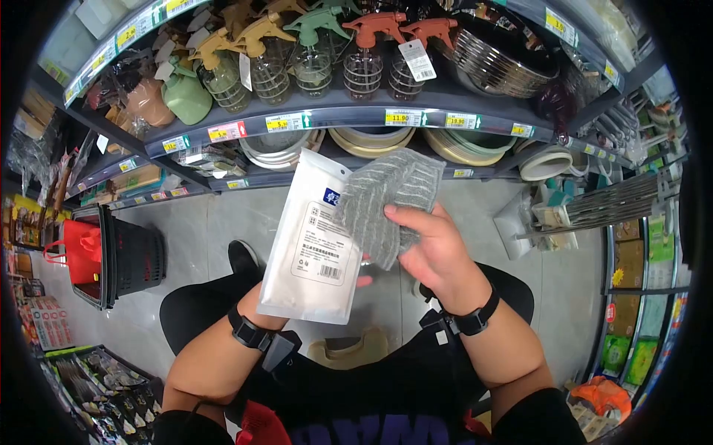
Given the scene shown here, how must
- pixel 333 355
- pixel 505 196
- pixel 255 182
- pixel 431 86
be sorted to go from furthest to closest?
pixel 505 196
pixel 255 182
pixel 333 355
pixel 431 86

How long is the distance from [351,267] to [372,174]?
0.129m

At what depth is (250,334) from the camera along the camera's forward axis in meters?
0.247

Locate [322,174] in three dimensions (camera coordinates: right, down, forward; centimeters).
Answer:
(-3.7, -5.2, 29.6)

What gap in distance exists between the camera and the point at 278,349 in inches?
9.61

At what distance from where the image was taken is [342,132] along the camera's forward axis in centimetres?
62.1

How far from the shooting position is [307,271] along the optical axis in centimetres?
26.6

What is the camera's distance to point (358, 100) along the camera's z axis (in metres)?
0.427

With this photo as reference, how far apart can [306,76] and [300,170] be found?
11.11 inches

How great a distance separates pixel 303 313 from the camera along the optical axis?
260 mm

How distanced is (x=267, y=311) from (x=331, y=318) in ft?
0.301

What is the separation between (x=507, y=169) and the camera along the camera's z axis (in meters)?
0.810

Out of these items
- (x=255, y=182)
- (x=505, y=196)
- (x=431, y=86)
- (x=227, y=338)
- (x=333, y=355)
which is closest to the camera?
(x=227, y=338)

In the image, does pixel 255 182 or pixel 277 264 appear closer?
pixel 277 264

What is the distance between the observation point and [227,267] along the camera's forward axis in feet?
2.733

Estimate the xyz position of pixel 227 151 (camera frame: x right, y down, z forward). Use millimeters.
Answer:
(-390, -197, 627)

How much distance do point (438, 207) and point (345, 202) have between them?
11.8cm

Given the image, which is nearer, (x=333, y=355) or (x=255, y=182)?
(x=333, y=355)

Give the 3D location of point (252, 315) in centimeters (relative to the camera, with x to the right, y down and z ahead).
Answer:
(-12.7, 13.3, 25.7)

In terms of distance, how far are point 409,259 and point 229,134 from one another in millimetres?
441

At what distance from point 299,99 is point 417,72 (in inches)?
9.70

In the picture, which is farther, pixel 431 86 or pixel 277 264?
pixel 431 86

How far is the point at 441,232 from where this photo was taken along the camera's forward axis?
0.742 ft
